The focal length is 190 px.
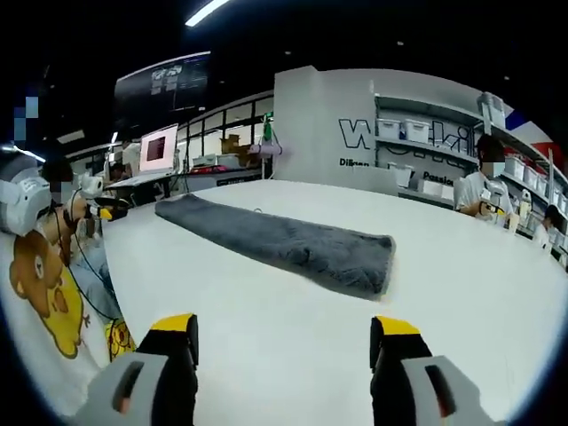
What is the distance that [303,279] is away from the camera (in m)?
0.257

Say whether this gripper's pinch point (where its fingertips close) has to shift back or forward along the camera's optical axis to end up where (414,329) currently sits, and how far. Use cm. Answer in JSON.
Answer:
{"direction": "back", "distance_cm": 5.4}

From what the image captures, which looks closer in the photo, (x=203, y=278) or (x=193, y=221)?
(x=203, y=278)

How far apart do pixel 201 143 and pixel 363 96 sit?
4.719 metres

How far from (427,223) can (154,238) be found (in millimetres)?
812

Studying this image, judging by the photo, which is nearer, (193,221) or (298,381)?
(298,381)

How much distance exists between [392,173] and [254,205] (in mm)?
1418

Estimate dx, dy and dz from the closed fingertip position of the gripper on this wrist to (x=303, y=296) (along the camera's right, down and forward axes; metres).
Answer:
(0.010, 0.029, 0.094)

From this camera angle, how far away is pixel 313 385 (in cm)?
11.1

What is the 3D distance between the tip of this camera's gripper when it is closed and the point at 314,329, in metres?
0.068

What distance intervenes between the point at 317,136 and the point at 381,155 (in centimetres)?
99.0

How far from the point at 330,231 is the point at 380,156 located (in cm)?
249.3

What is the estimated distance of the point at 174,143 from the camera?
712 millimetres

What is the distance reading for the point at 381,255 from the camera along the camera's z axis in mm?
272

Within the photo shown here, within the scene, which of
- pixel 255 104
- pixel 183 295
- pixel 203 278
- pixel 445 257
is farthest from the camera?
pixel 255 104

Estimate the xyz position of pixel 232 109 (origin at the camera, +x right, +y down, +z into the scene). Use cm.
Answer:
(-137.8, -308.1, 397.9)

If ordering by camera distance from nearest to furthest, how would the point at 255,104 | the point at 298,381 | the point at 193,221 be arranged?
the point at 298,381 < the point at 193,221 < the point at 255,104

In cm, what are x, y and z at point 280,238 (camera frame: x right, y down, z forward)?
(-1.1, 1.8, 35.9)

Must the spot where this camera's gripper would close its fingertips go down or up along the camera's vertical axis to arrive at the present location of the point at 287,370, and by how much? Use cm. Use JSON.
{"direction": "down", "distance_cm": 6.5}

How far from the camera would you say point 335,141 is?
255.6 cm

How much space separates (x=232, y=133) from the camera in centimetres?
415.9

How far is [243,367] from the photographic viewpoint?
12.7 centimetres

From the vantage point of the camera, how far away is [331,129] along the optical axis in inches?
99.17

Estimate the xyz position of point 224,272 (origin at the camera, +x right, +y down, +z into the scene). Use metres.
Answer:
(-0.093, 0.065, 0.268)

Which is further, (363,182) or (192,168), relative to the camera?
(192,168)

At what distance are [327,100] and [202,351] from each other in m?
3.167

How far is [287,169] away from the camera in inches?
116.46
